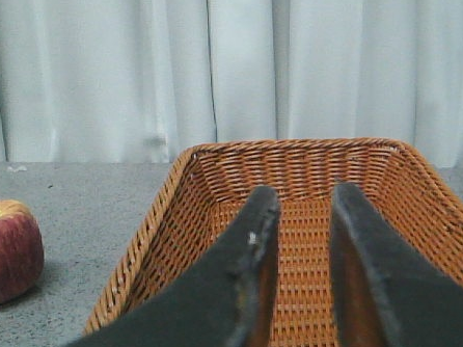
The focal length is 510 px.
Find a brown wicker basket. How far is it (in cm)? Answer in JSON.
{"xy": [290, 147], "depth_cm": 54.5}
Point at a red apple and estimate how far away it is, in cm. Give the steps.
Location: (0, 250)
Endpoints: (6, 199), (6, 302)
Apparent size = 302 - 199 = 103 px
True size ~ 7.5 cm
Distance from the camera = focal length * true size / apparent size = 510 * 7.5 / 103 = 37.1 cm
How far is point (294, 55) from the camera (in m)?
0.65
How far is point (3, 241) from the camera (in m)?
0.36
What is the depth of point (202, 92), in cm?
65.6
